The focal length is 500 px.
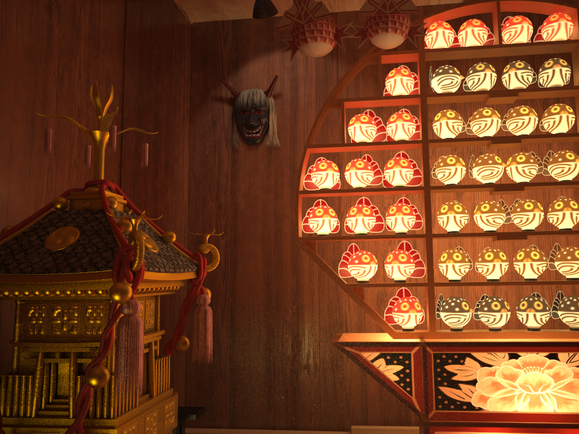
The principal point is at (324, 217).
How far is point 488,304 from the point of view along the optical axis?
221cm

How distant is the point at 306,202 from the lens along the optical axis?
9.83ft

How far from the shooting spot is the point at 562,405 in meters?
2.01

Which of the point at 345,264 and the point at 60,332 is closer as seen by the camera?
the point at 60,332

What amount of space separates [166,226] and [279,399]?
118 centimetres

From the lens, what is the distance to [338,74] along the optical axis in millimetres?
3063

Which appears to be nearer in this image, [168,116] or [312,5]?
[312,5]

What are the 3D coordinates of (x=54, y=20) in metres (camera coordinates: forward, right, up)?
(1.84, -0.99, 0.73)

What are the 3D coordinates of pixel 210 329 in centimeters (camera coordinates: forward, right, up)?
(169, -39, -38)

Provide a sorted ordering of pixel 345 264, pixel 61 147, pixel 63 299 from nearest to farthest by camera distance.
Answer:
pixel 63 299 → pixel 61 147 → pixel 345 264

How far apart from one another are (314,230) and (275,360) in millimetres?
974

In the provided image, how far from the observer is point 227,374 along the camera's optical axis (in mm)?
2931

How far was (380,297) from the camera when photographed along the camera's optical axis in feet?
9.46

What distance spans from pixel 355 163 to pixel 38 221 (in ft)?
4.47

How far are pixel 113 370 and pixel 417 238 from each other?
4.62ft

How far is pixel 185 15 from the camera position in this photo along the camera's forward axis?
3101mm

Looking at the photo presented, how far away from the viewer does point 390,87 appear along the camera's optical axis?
240 cm

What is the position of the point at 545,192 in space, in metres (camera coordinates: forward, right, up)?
(2.84, 1.26, 0.14)

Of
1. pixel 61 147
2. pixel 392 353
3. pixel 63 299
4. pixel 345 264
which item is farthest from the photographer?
pixel 345 264

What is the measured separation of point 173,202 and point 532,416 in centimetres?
210

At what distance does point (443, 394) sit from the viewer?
2.07m

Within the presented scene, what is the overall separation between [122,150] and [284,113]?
43.0 inches

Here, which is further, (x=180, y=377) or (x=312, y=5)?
(x=180, y=377)
